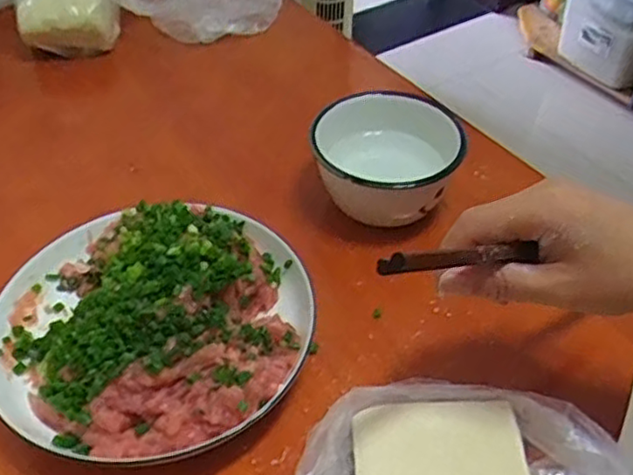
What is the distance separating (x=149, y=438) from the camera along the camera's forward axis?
0.360m

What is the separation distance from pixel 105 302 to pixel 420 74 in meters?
2.390

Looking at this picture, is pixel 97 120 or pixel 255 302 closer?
pixel 255 302

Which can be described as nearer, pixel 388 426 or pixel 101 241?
pixel 388 426

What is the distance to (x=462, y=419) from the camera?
38.2 centimetres

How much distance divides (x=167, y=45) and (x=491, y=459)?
569mm

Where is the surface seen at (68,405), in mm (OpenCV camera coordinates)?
(-135, 92, 374)

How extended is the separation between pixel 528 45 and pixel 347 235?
238.5 cm

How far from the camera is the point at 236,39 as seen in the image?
29.74 inches

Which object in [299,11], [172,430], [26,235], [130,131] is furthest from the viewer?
[299,11]

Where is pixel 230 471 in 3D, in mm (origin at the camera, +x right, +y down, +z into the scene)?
(-49, 134, 387)

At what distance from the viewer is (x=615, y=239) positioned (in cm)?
30.2

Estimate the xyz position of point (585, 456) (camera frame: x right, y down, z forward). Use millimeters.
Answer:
(147, 120, 363)

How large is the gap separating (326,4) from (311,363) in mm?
1608

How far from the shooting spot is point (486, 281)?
32.3 centimetres

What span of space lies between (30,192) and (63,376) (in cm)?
23.7

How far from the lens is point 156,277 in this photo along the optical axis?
0.409 meters

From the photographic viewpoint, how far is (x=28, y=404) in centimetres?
40.1

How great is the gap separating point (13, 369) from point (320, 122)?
0.887 ft

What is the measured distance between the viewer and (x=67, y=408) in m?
0.373

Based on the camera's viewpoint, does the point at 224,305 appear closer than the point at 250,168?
Yes

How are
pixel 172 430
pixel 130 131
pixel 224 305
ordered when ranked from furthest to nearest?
pixel 130 131
pixel 224 305
pixel 172 430

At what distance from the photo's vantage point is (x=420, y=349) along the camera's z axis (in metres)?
0.446
